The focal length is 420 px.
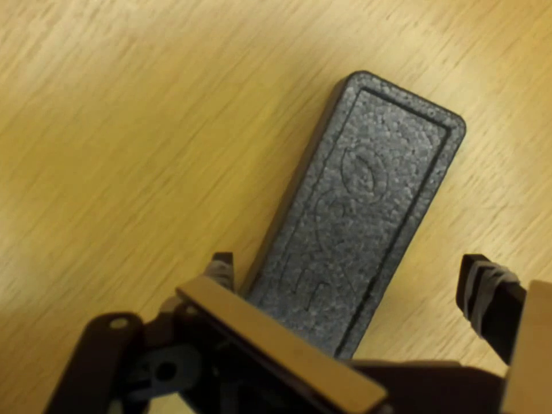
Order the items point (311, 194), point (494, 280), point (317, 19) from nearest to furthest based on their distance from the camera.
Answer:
point (494, 280), point (311, 194), point (317, 19)

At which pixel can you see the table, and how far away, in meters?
(99, 144), 0.183 meters

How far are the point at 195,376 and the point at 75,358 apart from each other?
3.4 centimetres

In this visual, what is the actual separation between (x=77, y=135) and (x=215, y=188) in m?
0.06

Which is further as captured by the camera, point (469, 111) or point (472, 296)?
point (469, 111)

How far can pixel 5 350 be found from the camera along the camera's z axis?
195 millimetres

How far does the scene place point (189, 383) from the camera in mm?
114

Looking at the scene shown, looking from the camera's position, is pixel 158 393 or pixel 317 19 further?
pixel 317 19

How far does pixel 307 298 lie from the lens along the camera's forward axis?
165 mm

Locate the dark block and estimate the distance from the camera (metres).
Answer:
[357, 212], 0.160 metres

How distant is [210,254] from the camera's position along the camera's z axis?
19.3 centimetres

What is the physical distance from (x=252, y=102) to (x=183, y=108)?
0.03m

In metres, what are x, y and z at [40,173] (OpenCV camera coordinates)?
(-0.103, -0.015, 0.183)

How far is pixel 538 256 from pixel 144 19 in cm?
20.9

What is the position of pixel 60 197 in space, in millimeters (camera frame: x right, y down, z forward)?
(-96, -4, 185)

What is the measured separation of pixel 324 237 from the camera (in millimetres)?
161

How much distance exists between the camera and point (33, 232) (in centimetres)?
18.7

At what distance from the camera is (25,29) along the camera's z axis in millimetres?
174

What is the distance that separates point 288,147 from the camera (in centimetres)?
18.8
